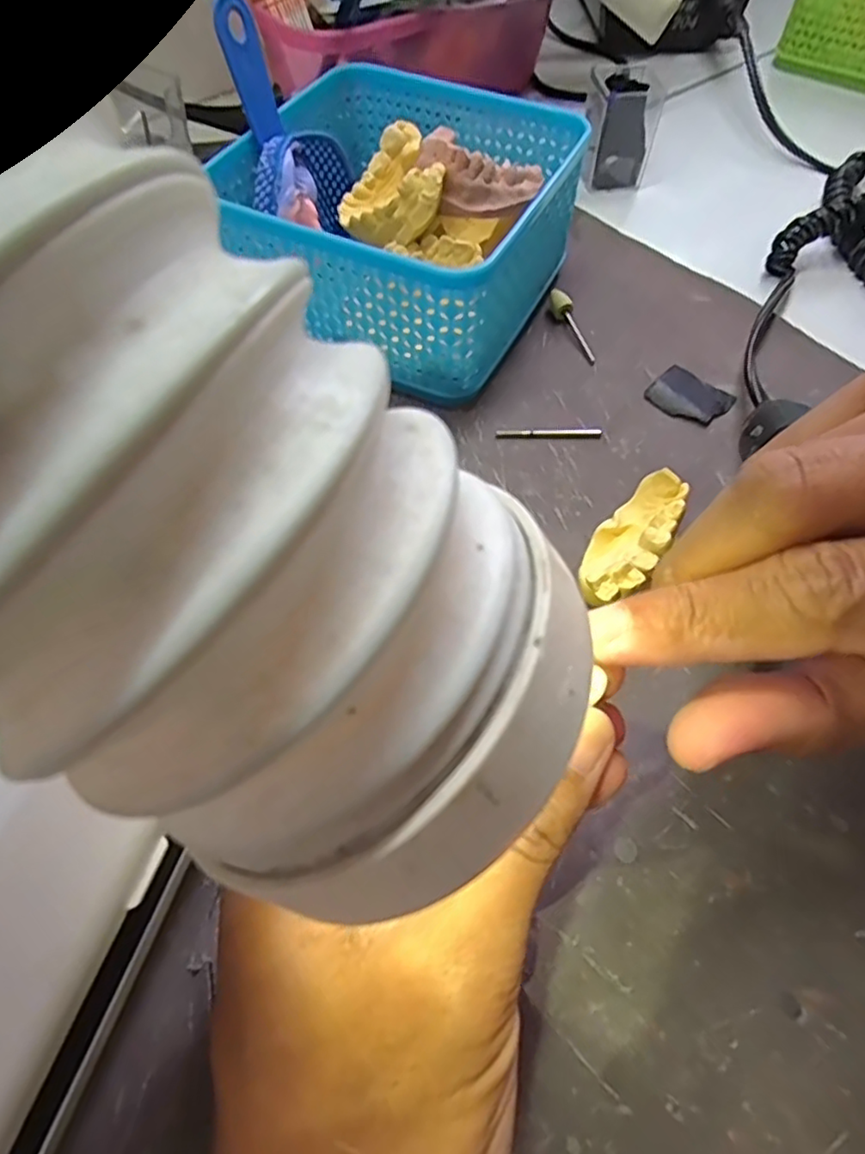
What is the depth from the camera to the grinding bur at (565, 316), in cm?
28.7
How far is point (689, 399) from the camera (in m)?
0.266
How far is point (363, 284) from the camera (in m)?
0.246
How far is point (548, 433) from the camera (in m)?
0.254
